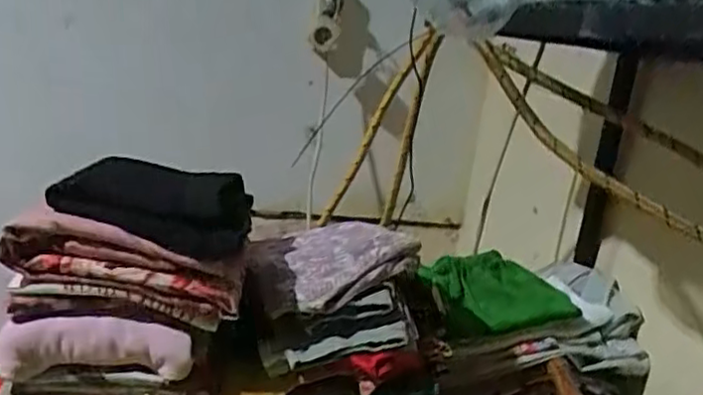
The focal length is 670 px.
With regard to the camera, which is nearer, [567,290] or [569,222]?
[567,290]

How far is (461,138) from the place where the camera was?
1.53 metres

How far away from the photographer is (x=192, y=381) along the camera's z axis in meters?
0.71

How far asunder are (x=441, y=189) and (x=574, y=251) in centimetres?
48.1

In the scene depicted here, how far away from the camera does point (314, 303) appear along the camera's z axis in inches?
29.80

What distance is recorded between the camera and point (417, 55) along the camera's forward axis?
3.005 ft

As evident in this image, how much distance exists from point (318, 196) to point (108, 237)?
85.2 cm

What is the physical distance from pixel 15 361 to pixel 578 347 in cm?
71.8

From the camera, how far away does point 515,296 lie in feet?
3.26

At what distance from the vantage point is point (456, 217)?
1.70 meters

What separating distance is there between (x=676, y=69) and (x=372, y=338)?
687mm

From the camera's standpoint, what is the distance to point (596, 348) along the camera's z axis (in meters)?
0.96

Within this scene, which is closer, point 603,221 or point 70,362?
point 70,362

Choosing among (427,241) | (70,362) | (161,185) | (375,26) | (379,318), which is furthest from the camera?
(427,241)

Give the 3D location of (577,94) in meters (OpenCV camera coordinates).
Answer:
(0.400, -0.182, 1.194)

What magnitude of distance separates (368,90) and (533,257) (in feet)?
1.61

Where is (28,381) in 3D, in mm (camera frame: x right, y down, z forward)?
(-337, 192, 702)

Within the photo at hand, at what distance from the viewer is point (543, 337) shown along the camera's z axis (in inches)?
37.13

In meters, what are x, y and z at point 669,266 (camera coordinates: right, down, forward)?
(0.488, 0.106, 1.033)

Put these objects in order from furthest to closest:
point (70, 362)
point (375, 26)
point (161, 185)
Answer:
point (375, 26) → point (161, 185) → point (70, 362)

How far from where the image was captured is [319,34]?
4.431 ft

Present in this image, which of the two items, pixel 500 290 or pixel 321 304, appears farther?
pixel 500 290

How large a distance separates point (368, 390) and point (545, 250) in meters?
0.69
